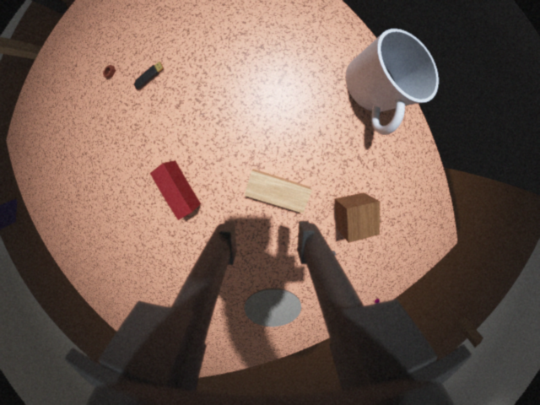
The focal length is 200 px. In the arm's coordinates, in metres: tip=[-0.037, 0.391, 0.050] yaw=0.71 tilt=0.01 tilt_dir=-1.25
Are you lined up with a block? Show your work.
Block: pixel (278, 191)
Where the gripper would land: (266, 200)
Gap right in the picture ≈ 0.013 m
Gap up in the picture ≈ 0.012 m
Picture right, in the arm's axes = (cos(yaw), sin(yaw)) = (cos(0.71), sin(0.71)) = (0.758, 0.652)
Picture up, in the arm's axes = (-sin(yaw), cos(yaw)) = (-0.652, 0.758)
Move = gap right * picture right + gap up * picture up = 0.013 * (0.758, 0.652) + 0.012 * (-0.652, 0.758) = (0.002, 0.018) m
Target = tip + move = (-0.037, 0.391) + (0.002, 0.018) = (-0.035, 0.409) m
Length of the move = sqrt(0.002^2 + 0.018^2) = 0.018 m
Lined up (within 0.02 m)? 0.018 < 0.02, so yes
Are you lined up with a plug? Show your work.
Plug: pixel (148, 75)
Where the gripper would land: (266, 200)
Gap right in the picture ≈ -0.161 m
Gap up in the picture ≈ 0.174 m
Picture right, in the arm's axes = (cos(yaw), sin(yaw)) = (cos(0.71), sin(0.71)) = (0.758, 0.652)
Picture up, in the arm's axes = (-sin(yaw), cos(yaw)) = (-0.652, 0.758)
Move = gap right * picture right + gap up * picture up = -0.161 * (0.758, 0.652) + 0.174 * (-0.652, 0.758) = (-0.235, 0.027) m
Target = tip + move = (-0.037, 0.391) + (-0.235, 0.027) = (-0.272, 0.418) m
Length of the move = sqrt((-0.235)^2 + 0.027^2) = 0.237 m
Lined up (within 0.02 m)? 0.237 >= 0.02, so no
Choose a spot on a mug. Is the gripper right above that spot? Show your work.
Mug: pixel (402, 68)
Where the gripper would land: (266, 200)
Gap right in the picture ≈ 0.174 m
Gap up in the picture ≈ 0.180 m
Picture right, in the arm's axes = (cos(yaw), sin(yaw)) = (cos(0.71), sin(0.71)) = (0.758, 0.652)
Picture up, in the arm's axes = (-sin(yaw), cos(yaw)) = (-0.652, 0.758)
Move = gap right * picture right + gap up * picture up = 0.174 * (0.758, 0.652) + 0.180 * (-0.652, 0.758) = (0.015, 0.250) m
Target = tip + move = (-0.037, 0.391) + (0.015, 0.250) = (-0.022, 0.641) m
Length of the move = sqrt(0.015^2 + 0.250^2) = 0.250 m
Lined up (within 0.02 m)? 0.250 >= 0.02, so no
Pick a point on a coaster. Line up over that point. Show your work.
Coaster: pixel (272, 307)
Where the gripper would land: (266, 200)
Gap right in the picture ≈ 0.008 m
Gap up in the picture ≈ -0.192 m
Picture right, in the arm's axes = (cos(yaw), sin(yaw)) = (cos(0.71), sin(0.71)) = (0.758, 0.652)
Picture up, in the arm's axes = (-sin(yaw), cos(yaw)) = (-0.652, 0.758)
Move = gap right * picture right + gap up * picture up = 0.008 * (0.758, 0.652) + (-0.192) * (-0.652, 0.758) = (0.131, -0.140) m
Target = tip + move = (-0.037, 0.391) + (0.131, -0.140) = (0.094, 0.251) m
Length of the move = sqrt(0.131^2 + (-0.140)^2) = 0.192 m
Lined up before moving (within 0.02 m)? 0.192 >= 0.02, so no
